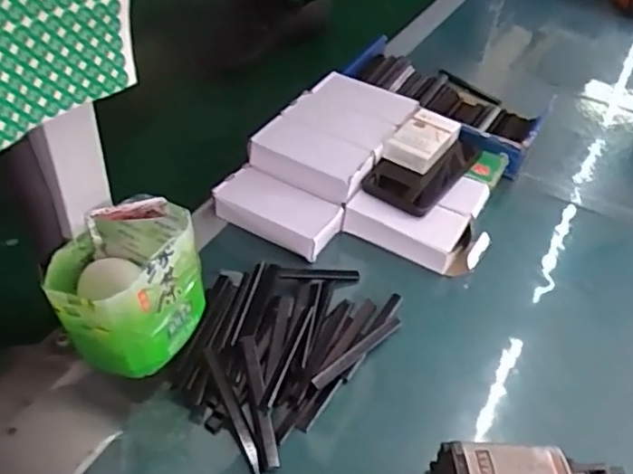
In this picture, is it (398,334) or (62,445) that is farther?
(398,334)

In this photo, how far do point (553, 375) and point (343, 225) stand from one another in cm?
26.0

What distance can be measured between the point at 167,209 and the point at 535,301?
1.304 ft

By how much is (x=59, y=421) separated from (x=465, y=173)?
0.491 meters

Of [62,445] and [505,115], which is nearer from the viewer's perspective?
[62,445]

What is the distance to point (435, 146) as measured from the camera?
695 millimetres

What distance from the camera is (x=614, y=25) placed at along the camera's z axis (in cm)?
127.4

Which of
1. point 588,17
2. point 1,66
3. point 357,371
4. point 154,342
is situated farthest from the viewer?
point 588,17

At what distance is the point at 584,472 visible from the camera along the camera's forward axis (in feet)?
1.442

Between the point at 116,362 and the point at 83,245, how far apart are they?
0.298 ft

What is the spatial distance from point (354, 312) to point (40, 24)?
14.28 inches

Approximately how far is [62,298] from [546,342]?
456 mm

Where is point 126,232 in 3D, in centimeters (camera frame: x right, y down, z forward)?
(-14.0, -0.4, 44.3)

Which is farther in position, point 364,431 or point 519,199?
point 519,199

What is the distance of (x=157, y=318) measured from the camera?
17.45 inches

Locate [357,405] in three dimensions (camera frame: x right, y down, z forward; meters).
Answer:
(0.034, 0.141, 0.504)

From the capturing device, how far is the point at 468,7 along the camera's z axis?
1.255 meters

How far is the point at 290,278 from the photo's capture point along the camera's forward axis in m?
0.596

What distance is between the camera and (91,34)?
0.371 meters

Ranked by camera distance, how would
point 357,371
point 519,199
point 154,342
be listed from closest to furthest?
point 154,342 → point 357,371 → point 519,199

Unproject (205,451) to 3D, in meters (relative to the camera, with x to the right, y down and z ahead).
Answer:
(-0.087, 0.167, 0.469)

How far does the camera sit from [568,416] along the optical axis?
0.566 m

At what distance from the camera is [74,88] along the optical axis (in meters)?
0.371
